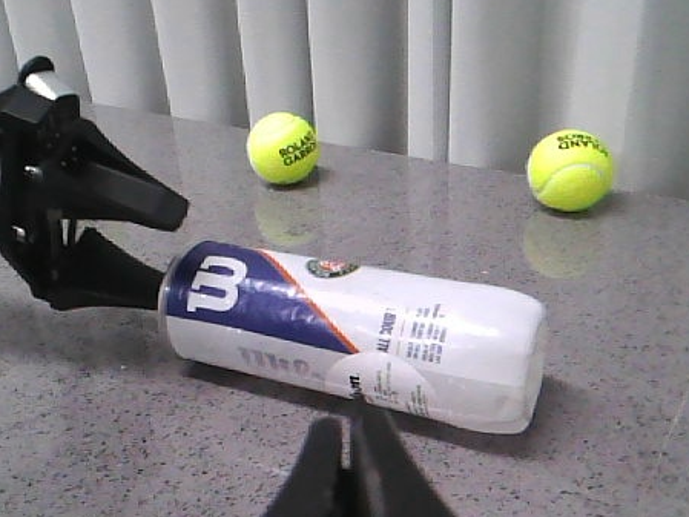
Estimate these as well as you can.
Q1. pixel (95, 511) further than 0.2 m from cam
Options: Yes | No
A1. Yes

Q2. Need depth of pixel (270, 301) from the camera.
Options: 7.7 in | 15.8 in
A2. 15.8 in

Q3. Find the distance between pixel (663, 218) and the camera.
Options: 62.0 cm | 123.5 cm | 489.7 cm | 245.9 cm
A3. 62.0 cm

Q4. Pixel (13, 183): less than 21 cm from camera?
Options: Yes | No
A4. No

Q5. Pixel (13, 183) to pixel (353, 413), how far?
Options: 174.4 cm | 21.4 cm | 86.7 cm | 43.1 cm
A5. 21.4 cm

